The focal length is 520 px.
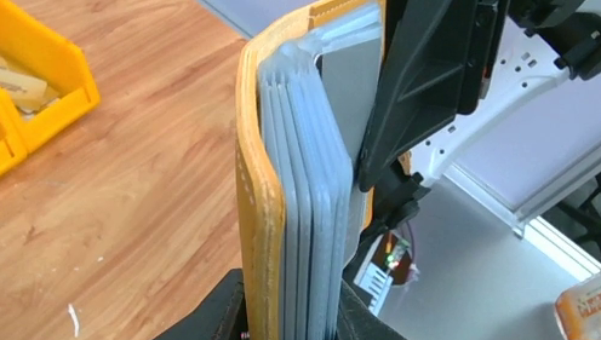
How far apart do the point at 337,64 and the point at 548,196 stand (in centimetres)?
84.7

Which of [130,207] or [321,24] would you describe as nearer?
[321,24]

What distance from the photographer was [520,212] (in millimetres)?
931

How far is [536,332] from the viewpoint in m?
0.78

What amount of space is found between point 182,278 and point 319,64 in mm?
465

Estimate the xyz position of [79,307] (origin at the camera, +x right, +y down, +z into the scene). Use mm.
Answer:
(-215, 134, 492)

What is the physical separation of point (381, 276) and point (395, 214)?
0.407 ft

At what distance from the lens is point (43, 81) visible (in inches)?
24.48

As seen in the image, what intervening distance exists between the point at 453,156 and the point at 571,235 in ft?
7.24

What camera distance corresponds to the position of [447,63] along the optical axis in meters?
0.23

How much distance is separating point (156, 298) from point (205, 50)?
1.428 feet

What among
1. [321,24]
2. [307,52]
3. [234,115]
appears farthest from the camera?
[234,115]

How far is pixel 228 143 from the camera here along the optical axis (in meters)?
0.73

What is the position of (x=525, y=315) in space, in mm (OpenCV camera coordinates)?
(341, 222, 787)

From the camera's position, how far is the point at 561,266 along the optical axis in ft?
2.98

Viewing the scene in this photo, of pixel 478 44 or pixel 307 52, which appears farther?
pixel 478 44

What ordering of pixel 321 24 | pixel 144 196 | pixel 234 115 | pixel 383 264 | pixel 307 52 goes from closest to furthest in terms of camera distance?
pixel 307 52 < pixel 321 24 < pixel 144 196 < pixel 383 264 < pixel 234 115

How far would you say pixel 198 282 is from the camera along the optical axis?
569 millimetres

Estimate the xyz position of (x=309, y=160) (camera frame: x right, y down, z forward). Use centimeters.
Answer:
(0.1, -0.1, 8.6)

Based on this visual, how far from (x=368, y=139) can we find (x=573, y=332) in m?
0.74

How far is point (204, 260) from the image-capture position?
0.59m

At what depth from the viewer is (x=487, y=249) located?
2.776ft

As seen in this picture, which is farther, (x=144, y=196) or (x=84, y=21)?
(x=84, y=21)
